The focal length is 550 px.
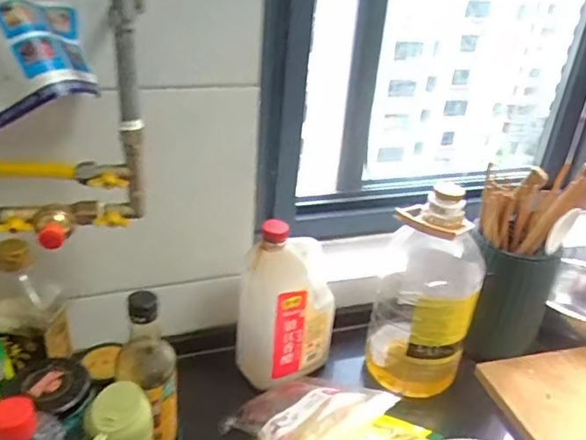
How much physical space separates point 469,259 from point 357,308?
205mm

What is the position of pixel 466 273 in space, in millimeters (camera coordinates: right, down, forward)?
(263, 82, 835)

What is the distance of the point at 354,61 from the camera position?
87.8 centimetres

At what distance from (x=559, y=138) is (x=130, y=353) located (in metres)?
0.91

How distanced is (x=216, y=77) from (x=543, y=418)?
0.70 metres

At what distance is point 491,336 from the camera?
955 mm

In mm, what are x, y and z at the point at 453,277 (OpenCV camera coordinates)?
(246, 88, 848)

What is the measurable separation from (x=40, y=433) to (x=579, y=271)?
0.93 meters

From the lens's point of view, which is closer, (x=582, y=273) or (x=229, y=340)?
(x=229, y=340)

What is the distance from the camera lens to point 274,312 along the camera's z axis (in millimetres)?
751

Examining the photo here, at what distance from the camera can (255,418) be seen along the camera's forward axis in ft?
2.37

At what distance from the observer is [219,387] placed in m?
0.87

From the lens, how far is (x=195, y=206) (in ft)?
3.02

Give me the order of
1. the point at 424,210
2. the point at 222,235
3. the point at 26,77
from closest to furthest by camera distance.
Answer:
1. the point at 26,77
2. the point at 424,210
3. the point at 222,235

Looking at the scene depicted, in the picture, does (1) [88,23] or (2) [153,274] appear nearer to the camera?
(1) [88,23]

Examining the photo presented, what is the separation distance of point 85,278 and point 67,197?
1.261ft

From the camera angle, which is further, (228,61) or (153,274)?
(153,274)

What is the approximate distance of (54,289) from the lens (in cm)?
62.4

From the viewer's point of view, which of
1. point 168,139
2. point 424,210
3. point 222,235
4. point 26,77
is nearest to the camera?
point 26,77

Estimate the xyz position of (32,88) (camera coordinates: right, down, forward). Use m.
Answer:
(-0.266, -0.134, 0.570)

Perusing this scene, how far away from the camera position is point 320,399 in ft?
2.32

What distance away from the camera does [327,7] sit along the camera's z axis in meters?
1.03

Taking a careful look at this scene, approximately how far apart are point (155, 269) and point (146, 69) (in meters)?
0.35
